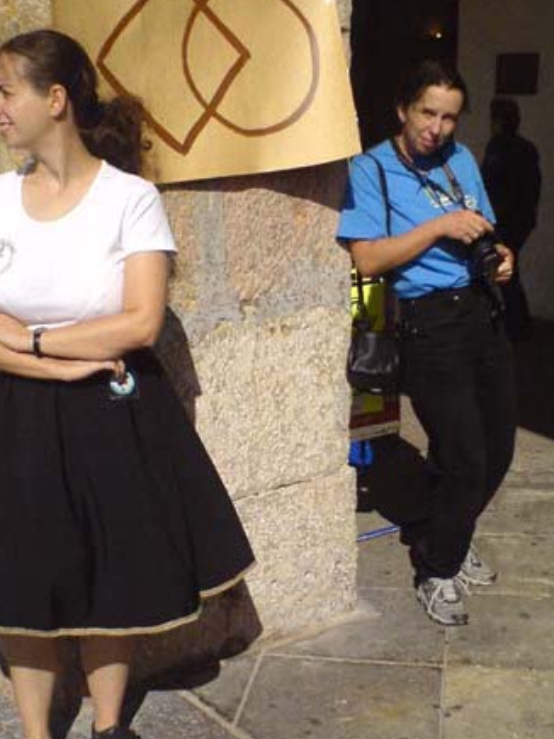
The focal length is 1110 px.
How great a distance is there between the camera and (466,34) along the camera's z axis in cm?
898

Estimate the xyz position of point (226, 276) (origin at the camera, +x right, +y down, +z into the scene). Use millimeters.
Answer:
(-146, -272, 3238)

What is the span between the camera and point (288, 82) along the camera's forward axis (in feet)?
10.5

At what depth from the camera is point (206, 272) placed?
10.5 ft

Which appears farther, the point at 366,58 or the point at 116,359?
the point at 366,58

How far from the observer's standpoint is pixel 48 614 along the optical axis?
2.61 meters

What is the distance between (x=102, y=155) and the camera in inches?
115

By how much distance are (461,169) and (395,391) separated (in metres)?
0.76

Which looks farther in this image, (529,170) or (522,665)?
(529,170)

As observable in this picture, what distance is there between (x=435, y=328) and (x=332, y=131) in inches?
27.7

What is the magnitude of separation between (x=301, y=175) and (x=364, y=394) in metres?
1.47

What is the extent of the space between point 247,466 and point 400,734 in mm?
905

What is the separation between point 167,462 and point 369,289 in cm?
189

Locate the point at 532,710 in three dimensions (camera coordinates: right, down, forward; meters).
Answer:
(0.74, 0.99, 3.19)

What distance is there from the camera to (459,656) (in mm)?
3515

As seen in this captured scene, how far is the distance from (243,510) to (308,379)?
457mm

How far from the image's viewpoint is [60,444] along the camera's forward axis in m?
2.58

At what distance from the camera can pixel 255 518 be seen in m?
3.46

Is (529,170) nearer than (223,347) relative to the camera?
No

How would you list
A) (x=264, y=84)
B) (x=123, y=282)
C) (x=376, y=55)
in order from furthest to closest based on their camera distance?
(x=376, y=55) → (x=264, y=84) → (x=123, y=282)

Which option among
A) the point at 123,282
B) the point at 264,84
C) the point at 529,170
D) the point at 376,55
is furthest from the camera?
the point at 376,55

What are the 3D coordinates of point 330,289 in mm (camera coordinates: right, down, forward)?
(169, -252, 3499)

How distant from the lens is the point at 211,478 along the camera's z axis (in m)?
2.81
